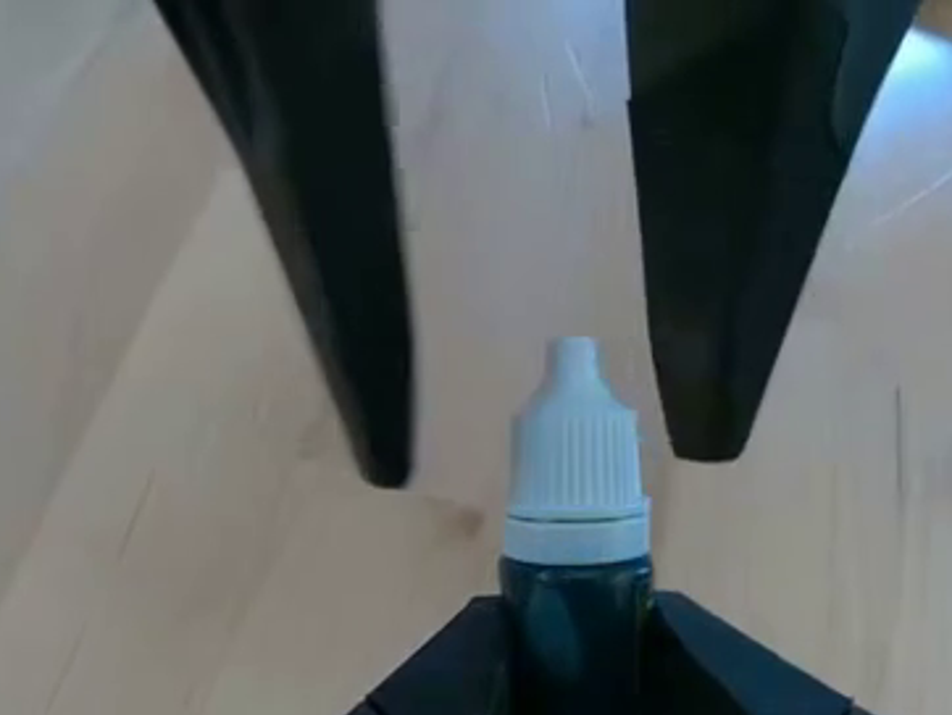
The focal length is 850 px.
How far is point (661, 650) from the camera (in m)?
0.092
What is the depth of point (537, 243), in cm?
24.8
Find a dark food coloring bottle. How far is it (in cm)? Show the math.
Position in the image: (577, 524)
Endpoints: (503, 550), (648, 550)
Span in the image = 648 − 503 = 145 px
Real span ≈ 1.7 cm
Depth = focal length × real span ÷ span in the image = 850 × 1.7 ÷ 145 = 10.0 cm
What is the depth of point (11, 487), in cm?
18.6
